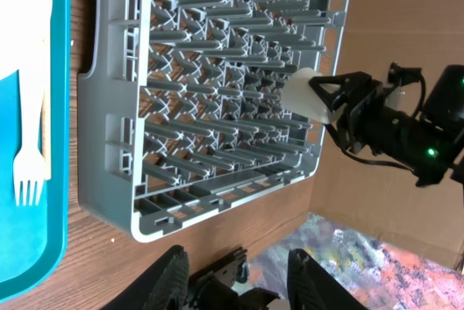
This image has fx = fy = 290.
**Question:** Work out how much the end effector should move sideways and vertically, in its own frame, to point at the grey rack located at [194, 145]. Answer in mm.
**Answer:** 69 mm left, then 103 mm down.

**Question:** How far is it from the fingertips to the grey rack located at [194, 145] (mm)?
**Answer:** Around 356 mm.

